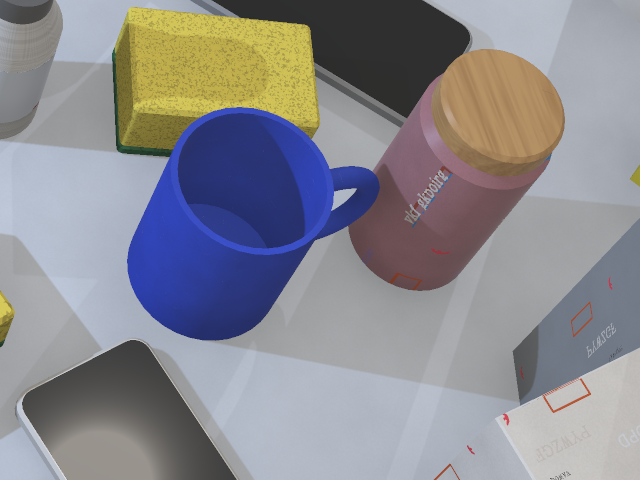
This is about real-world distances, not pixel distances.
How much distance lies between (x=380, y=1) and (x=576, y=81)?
11.5cm

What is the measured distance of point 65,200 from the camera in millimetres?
817

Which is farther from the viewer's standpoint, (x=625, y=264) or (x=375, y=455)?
(x=375, y=455)

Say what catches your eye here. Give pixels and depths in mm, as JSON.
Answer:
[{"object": "jar", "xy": [458, 168], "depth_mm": 760}, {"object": "mug", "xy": [244, 204], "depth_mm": 827}]

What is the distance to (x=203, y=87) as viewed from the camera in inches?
32.34

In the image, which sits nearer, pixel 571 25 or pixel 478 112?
pixel 478 112

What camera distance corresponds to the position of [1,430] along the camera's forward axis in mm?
756

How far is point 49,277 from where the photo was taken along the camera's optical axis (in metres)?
0.80

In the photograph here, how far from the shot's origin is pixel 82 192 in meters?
0.82

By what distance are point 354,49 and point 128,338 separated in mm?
206

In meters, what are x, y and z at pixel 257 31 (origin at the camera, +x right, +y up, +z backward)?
(-0.030, 0.099, -0.846)

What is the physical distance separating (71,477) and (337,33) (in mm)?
279

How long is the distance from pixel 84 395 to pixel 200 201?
0.381 feet

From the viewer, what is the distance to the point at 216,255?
740 millimetres

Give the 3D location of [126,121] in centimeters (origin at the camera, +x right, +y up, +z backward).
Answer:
(-8.9, 5.4, -81.9)

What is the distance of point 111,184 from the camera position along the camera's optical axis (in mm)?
829

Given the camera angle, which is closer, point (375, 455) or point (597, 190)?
point (375, 455)

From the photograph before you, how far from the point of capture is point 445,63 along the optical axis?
35.95 inches
